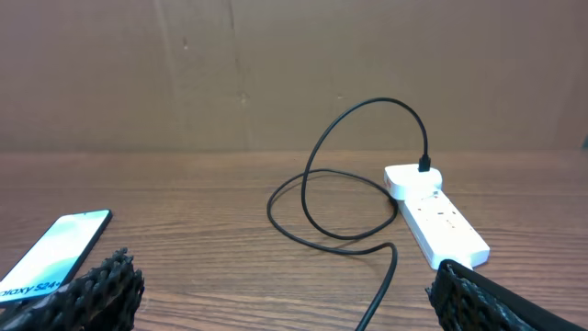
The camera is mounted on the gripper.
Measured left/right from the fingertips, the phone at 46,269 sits 0.288 metres left.
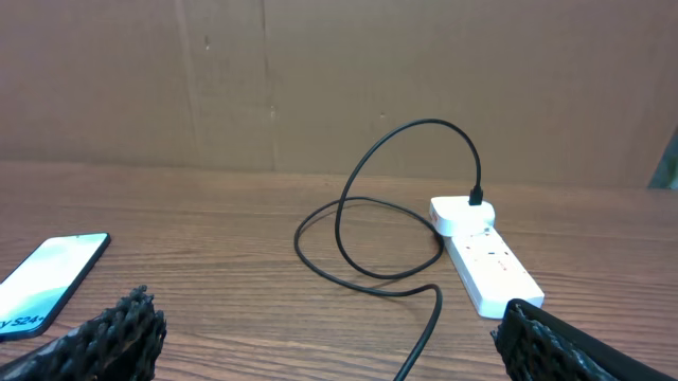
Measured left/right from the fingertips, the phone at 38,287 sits 0.307 metres left.
